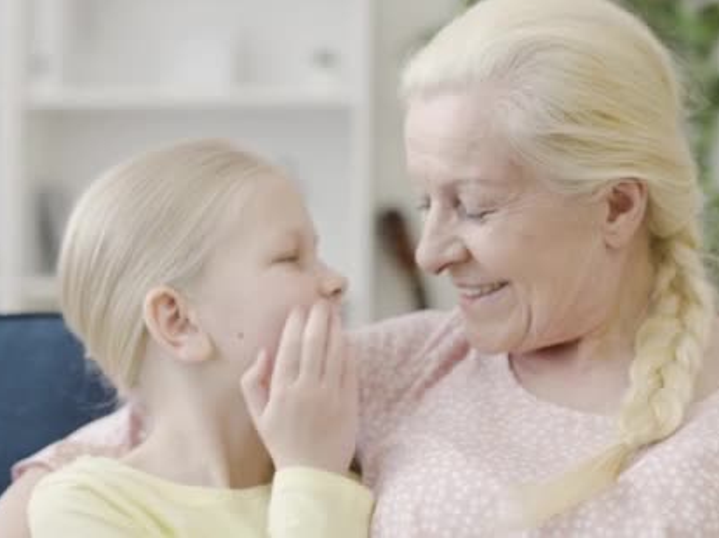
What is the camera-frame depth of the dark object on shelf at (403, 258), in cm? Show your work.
Edges: (387, 207), (417, 310)
Real size parallel to the image plane ~ 33.6 cm
Size in pixels = sqrt((417 - 387)**2 + (310 - 207)**2) = 107 px
Focal length ~ 1380 px
Distance = focal length * real size / size in pixels = 1380 * 33.6 / 107 = 433.3 cm
